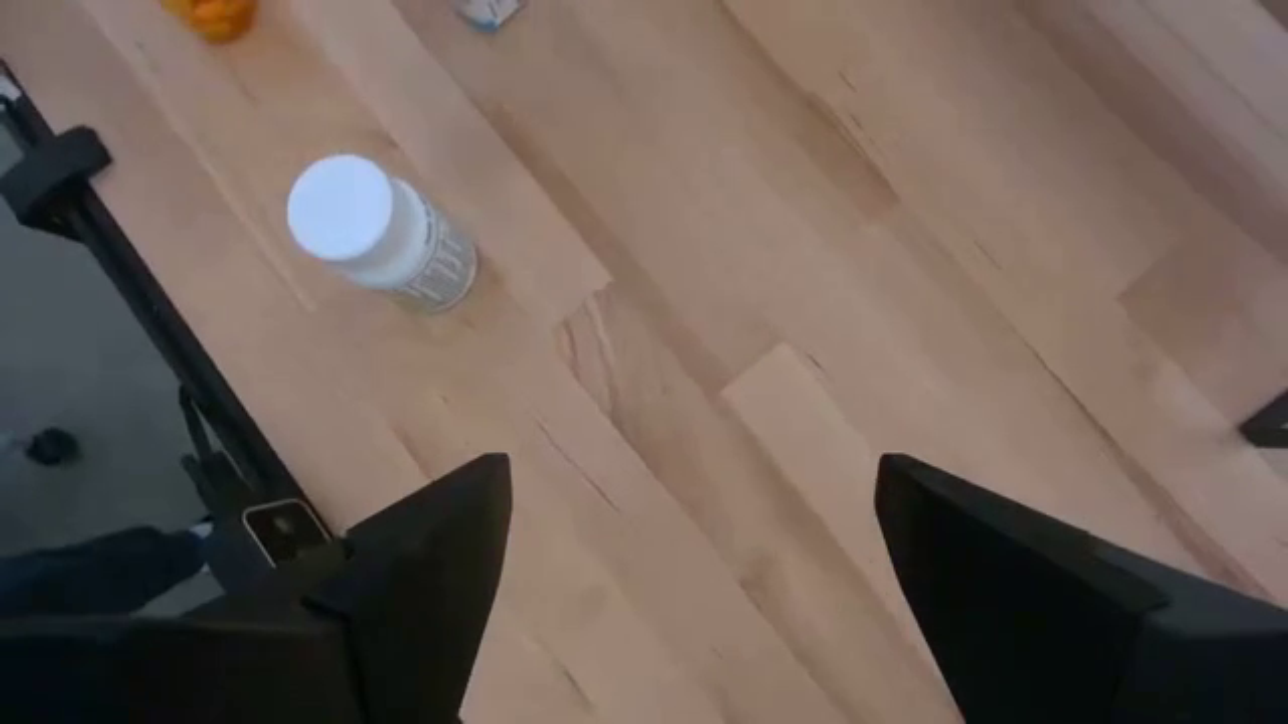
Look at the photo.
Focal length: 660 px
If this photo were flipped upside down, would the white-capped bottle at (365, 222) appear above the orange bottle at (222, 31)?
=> yes
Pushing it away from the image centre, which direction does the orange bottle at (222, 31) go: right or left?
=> left
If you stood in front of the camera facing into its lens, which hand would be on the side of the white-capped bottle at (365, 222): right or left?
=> right
